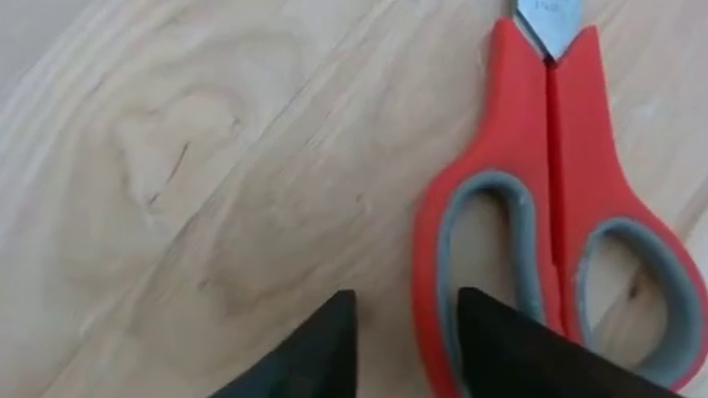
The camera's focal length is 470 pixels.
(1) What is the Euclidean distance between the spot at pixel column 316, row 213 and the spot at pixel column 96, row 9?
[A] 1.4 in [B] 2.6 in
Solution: [B] 2.6 in
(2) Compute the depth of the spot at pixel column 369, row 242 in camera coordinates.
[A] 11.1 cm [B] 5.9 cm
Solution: [A] 11.1 cm
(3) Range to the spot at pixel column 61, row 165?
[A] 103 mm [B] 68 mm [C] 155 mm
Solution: [A] 103 mm
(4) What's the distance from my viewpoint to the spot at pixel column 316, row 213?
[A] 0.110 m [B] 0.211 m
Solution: [A] 0.110 m
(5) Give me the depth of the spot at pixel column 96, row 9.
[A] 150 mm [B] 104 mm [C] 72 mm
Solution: [B] 104 mm
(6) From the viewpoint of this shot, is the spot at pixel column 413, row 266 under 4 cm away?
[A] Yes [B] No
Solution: [B] No
